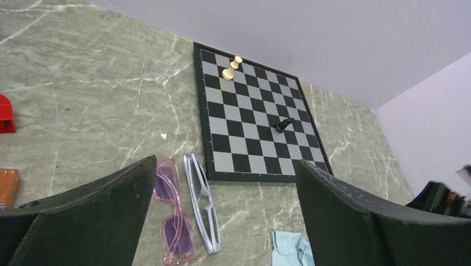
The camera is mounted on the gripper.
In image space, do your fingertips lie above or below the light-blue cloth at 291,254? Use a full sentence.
The fingertips appear above the light-blue cloth at 291,254 in the photo.
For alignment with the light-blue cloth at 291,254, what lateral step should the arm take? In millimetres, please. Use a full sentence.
In the left-right direction, the light-blue cloth at 291,254 is displaced from the claw by 103mm to the right.
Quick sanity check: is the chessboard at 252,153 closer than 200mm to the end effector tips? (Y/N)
N.
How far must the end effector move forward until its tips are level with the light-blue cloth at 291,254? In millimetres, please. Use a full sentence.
The forward offset of the light-blue cloth at 291,254 from the gripper's fingertips along the approach axis is 18mm.
